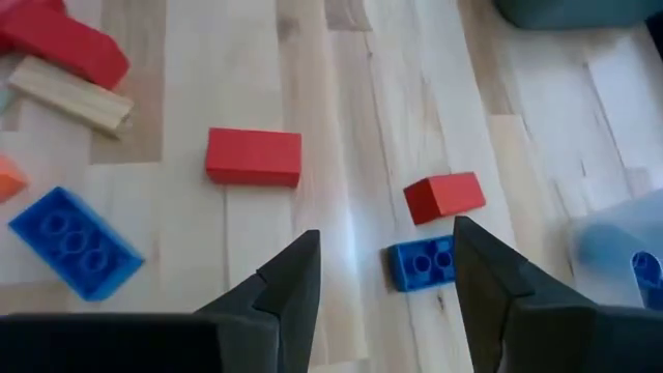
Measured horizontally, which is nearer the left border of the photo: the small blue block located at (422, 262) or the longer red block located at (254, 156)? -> The longer red block.
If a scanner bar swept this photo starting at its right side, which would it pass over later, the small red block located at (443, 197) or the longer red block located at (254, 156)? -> The longer red block.
